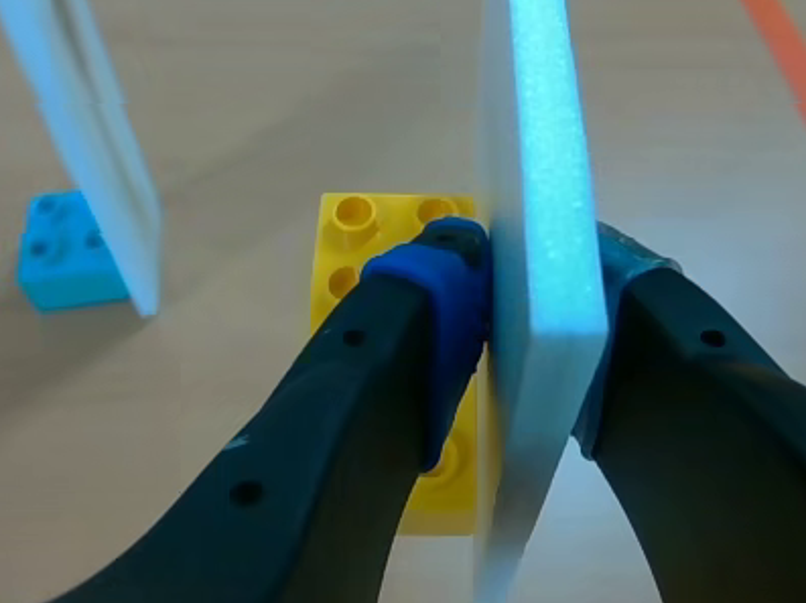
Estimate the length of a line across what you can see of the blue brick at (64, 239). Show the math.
Real size ≈ 3.8 cm
Edge pixels: (57, 191), (76, 307)
Apparent size = √((76 − 57)² + (307 − 191)²) = 118 px
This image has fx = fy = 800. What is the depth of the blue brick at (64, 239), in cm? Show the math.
Depth = focal length × real size ÷ apparent size = 800 × 3.8 ÷ 118 = 25.8 cm
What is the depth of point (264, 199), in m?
0.28
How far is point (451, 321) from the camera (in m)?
0.11
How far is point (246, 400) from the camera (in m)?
0.24
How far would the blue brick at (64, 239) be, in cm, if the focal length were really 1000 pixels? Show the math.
Depth = focal length × real size ÷ apparent size = 1000 × 3.8 ÷ 118 = 32.2 cm
